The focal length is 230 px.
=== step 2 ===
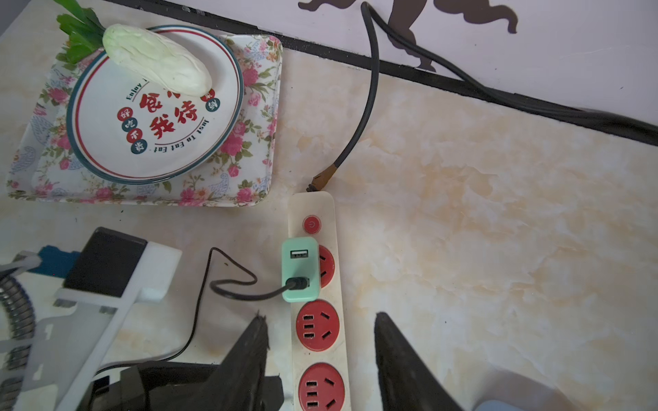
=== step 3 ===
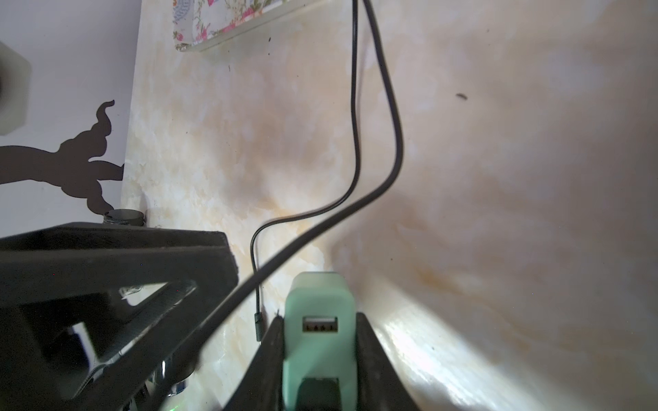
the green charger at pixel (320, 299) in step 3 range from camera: 0.082 meters.
